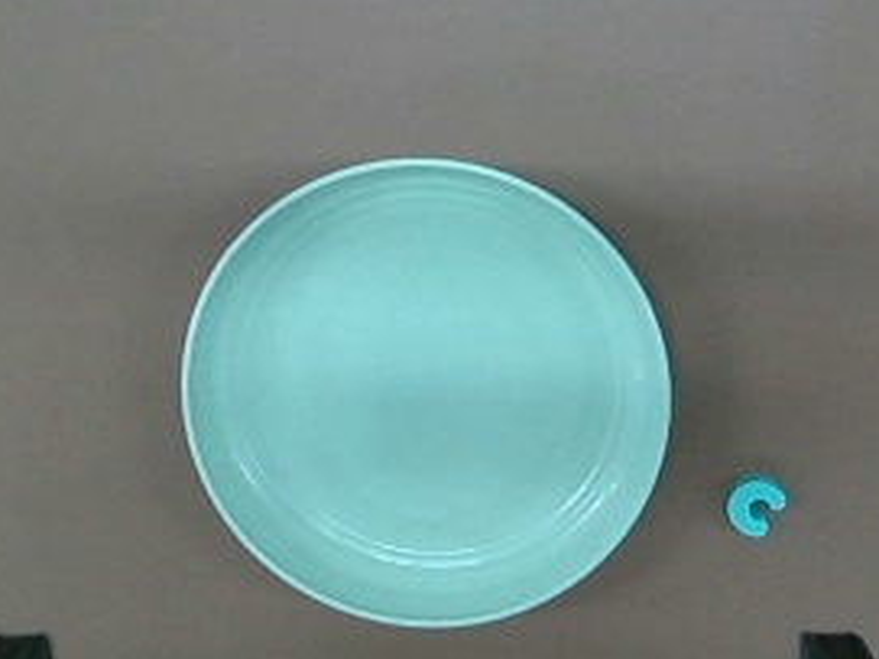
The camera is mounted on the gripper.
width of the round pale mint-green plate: 0.197 m
